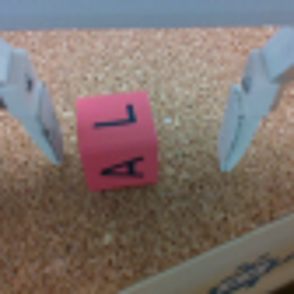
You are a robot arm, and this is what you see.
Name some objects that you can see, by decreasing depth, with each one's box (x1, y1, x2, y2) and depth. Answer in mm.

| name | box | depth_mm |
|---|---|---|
| beige box | [119, 217, 294, 294] | 239 |
| pink letter cube | [77, 91, 158, 192] | 165 |

